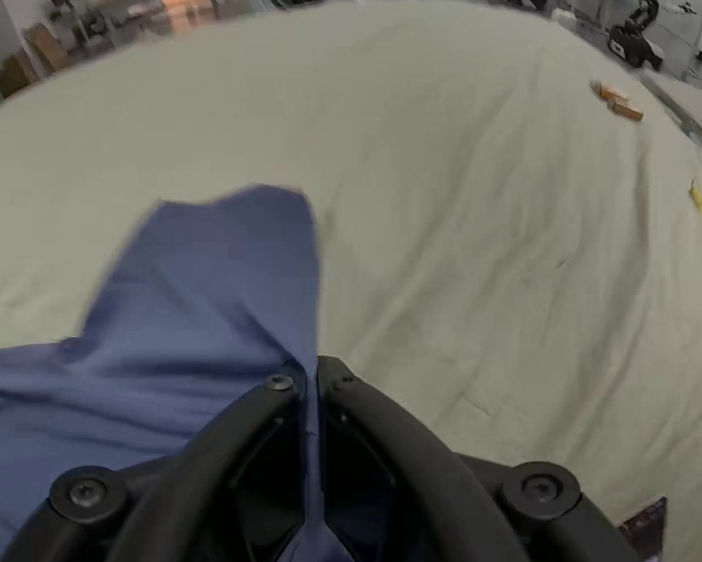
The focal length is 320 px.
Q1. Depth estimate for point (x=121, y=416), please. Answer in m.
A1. 0.172 m

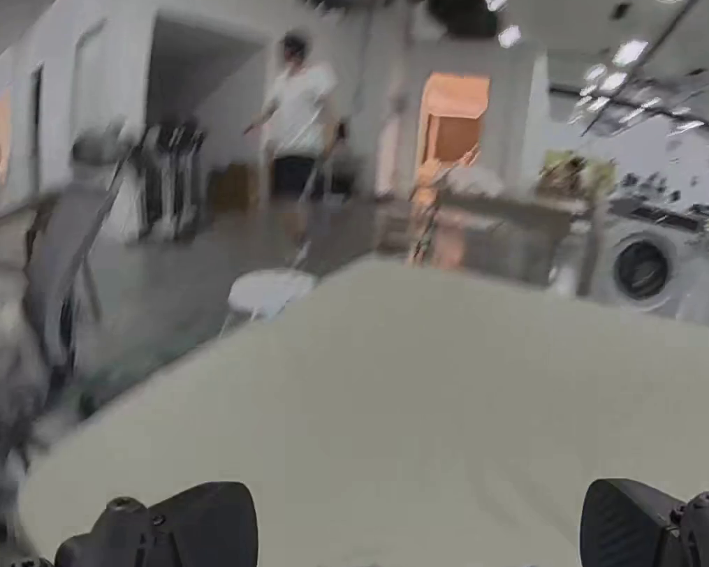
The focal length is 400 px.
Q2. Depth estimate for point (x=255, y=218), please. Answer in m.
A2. 4.530 m

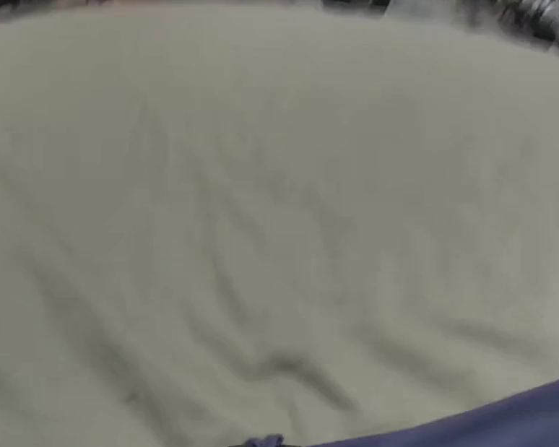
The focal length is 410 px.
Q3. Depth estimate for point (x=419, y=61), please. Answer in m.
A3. 0.585 m

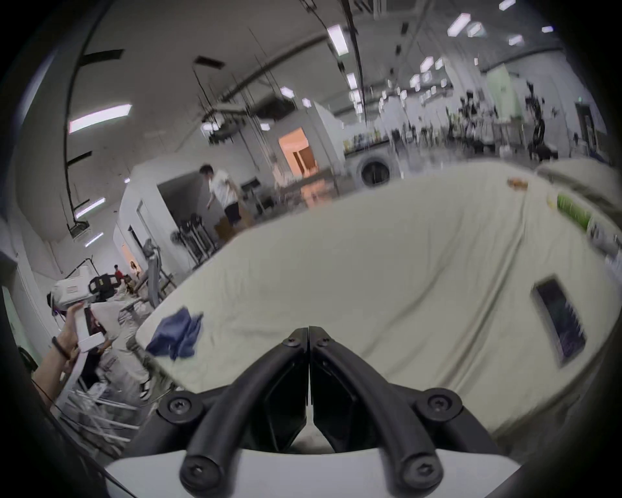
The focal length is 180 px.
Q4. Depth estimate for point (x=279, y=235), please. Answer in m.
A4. 0.976 m

